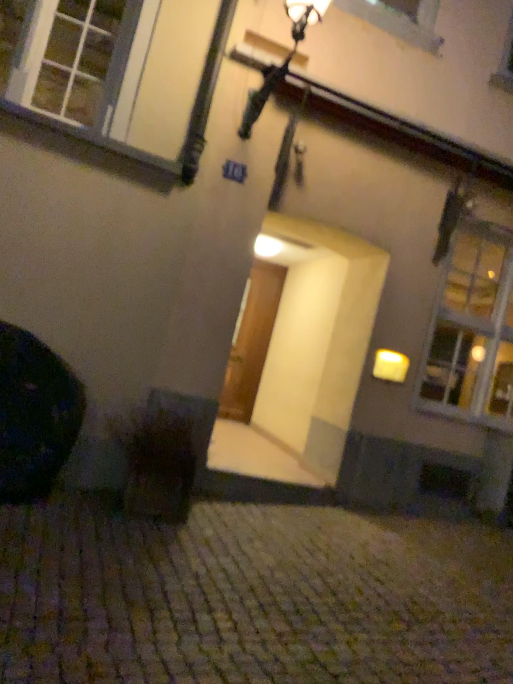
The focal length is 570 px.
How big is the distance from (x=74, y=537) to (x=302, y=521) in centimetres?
184

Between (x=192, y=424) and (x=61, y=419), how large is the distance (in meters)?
0.99

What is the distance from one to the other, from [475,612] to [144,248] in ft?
12.1

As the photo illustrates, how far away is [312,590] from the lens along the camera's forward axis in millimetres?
3512

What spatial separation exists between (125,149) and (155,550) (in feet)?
10.5

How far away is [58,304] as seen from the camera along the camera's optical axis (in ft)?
15.5

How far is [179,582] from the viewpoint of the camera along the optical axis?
11.0ft

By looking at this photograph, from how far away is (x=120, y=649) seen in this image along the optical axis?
8.33 feet

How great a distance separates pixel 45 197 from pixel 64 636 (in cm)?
331

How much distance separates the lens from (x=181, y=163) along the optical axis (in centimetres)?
493

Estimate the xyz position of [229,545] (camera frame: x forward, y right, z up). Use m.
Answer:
(3.99, -0.18, -1.46)

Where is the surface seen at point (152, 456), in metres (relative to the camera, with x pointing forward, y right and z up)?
(4.52, -0.81, -0.96)

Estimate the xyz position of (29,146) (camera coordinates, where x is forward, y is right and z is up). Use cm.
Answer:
(458, -180, 149)

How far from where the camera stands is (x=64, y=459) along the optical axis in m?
4.47

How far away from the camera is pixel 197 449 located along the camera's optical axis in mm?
4578

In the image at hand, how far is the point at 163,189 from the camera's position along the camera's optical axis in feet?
16.2

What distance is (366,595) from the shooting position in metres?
3.58
